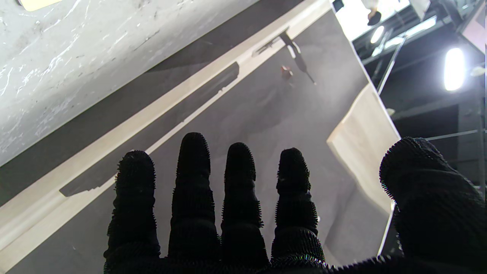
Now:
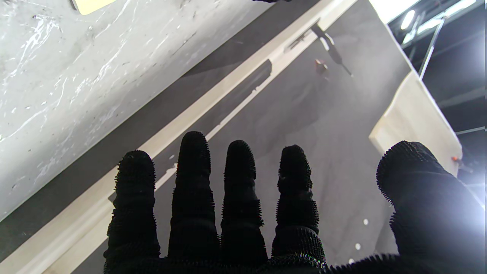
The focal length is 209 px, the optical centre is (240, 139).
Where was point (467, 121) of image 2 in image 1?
[420, 131]
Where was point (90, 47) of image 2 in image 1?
[38, 40]
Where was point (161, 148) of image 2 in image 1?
[120, 142]
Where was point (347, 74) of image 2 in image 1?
[310, 82]
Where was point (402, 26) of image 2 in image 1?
[372, 40]
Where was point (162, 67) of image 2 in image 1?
[123, 61]
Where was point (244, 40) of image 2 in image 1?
[213, 41]
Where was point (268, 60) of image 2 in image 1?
[235, 62]
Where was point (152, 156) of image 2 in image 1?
[110, 150]
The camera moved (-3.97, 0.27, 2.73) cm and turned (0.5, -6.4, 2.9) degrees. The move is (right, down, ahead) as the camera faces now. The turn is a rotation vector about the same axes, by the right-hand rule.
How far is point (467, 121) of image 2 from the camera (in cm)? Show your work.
Match in image 1: (420, 131)
Lens distortion: too large to triangulate
Estimated depth ≈ 278.5 cm
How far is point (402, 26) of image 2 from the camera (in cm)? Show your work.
Match in image 1: (372, 40)
Lens distortion: small
With the camera's turn undone = (372, 40) rotated by (-0.5, 6.4, -2.9) degrees = (401, 27)
Shift in x = 401 - 402 = -1 px, too small to triangulate
Estimated depth ≈ 316.8 cm
